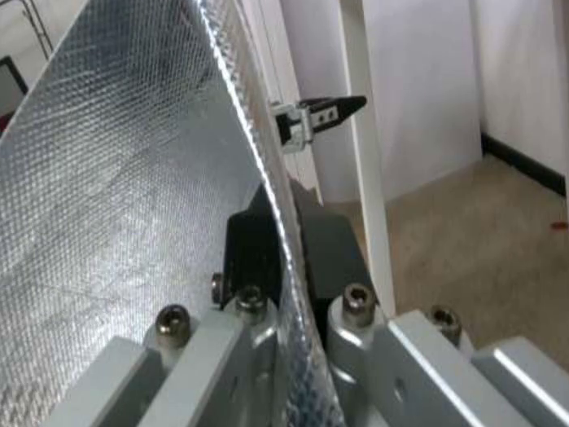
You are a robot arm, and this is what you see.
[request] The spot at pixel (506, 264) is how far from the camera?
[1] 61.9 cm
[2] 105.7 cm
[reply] 2
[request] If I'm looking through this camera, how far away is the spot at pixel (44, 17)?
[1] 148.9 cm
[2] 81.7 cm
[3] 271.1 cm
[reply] 3
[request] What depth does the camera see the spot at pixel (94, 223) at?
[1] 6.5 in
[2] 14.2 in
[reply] 1
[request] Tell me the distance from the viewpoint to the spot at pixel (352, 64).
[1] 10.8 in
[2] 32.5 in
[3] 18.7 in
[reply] 2
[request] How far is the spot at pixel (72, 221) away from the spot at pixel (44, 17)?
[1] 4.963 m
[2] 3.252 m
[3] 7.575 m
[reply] 2
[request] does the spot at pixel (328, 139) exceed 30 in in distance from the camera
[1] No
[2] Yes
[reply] 2
